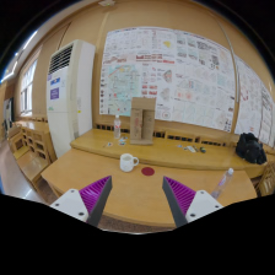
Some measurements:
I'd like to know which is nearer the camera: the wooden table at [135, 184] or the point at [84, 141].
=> The wooden table at [135, 184]
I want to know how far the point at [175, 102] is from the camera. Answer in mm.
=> About 1026 millimeters
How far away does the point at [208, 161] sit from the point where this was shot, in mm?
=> About 744 millimeters
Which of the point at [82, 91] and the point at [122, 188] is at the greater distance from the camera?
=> The point at [82, 91]
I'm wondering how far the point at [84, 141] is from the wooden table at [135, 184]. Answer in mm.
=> About 646 millimeters
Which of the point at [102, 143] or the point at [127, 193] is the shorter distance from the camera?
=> The point at [127, 193]
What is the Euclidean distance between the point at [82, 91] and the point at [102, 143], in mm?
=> About 596 millimeters
